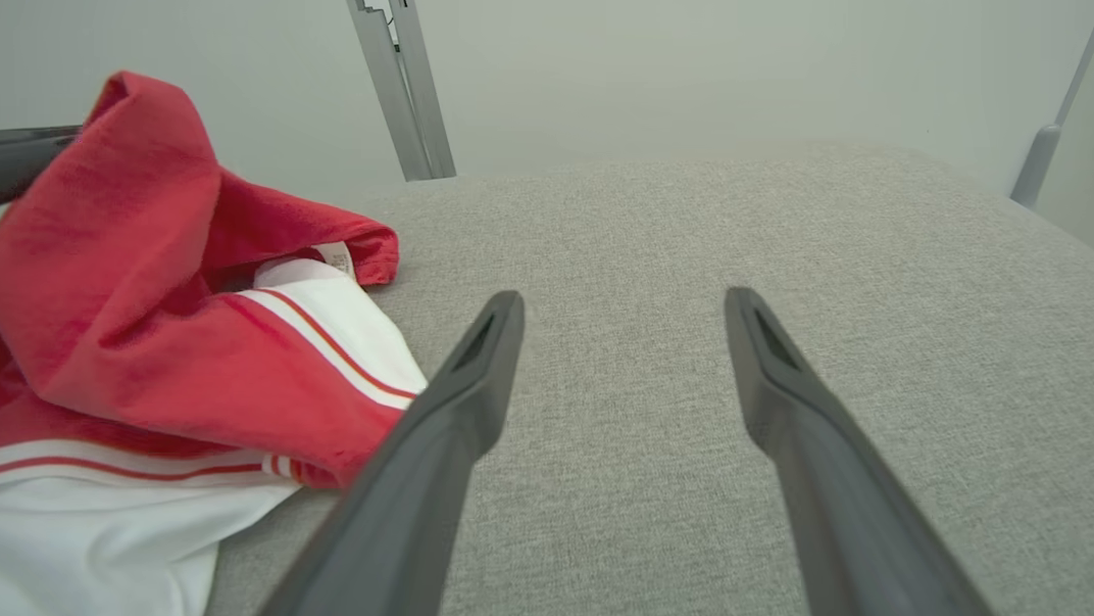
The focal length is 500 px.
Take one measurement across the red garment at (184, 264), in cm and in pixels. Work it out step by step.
Physical span ≈ 15.7 cm
Edges: (183, 479), (186, 95)
Apparent span = sqrt((186 - 183)^2 + (479 - 95)^2) = 384 px
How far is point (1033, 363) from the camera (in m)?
0.229
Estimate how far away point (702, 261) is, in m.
0.299
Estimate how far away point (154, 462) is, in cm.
18.1
